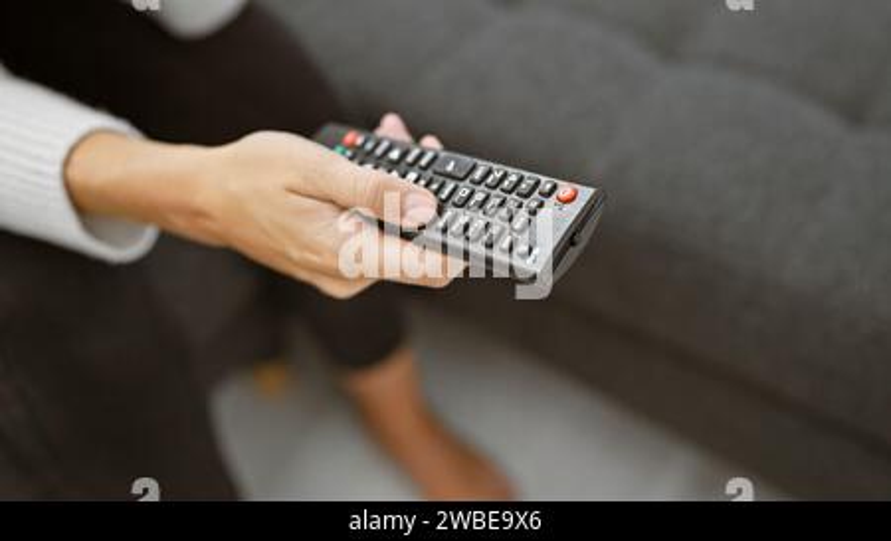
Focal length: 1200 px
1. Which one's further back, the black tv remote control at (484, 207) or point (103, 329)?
point (103, 329)
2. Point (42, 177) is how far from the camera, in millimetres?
648
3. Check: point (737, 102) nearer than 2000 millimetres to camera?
Yes
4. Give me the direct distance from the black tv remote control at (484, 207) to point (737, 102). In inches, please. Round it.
9
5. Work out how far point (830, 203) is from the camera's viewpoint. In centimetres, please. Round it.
67
